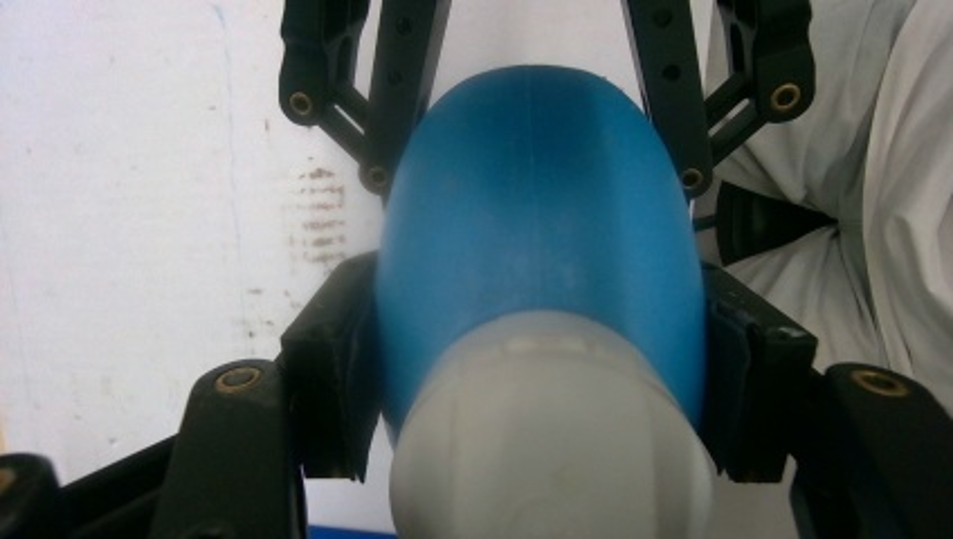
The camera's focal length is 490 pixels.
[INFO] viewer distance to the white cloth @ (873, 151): 15.2 inches
